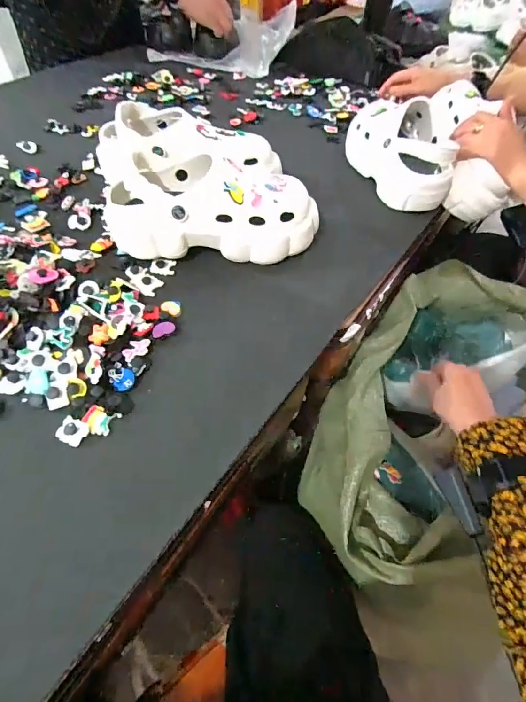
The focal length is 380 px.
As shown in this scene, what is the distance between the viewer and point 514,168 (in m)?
0.56

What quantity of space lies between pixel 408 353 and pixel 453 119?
1.306 ft

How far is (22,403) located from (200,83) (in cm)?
87.4

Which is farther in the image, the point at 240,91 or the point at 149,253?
the point at 240,91

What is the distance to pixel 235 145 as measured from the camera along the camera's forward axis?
0.55 m

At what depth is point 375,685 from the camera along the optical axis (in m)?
0.48

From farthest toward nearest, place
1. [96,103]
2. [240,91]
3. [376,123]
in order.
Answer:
[240,91]
[96,103]
[376,123]

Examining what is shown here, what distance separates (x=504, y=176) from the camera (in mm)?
570

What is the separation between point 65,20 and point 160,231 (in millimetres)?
870

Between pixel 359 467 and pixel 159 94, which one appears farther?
pixel 159 94

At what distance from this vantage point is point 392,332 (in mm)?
603

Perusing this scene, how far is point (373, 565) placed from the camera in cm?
45.9

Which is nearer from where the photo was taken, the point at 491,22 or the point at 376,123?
the point at 376,123

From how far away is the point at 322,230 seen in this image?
550 millimetres

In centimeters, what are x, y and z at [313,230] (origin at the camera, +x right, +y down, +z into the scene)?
(6.9, -16.4, 51.5)

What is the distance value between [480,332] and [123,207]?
0.56 metres

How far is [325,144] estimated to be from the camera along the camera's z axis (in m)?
0.74

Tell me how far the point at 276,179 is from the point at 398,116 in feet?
0.88

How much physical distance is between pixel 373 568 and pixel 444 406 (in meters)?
0.21

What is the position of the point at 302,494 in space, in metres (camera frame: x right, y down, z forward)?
(0.068, 0.246, 0.649)

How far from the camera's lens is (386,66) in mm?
935

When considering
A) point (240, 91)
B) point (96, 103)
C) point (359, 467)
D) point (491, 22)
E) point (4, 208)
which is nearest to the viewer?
point (359, 467)

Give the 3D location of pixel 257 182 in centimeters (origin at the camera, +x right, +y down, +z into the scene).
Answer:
(-0.7, -21.2, 47.7)
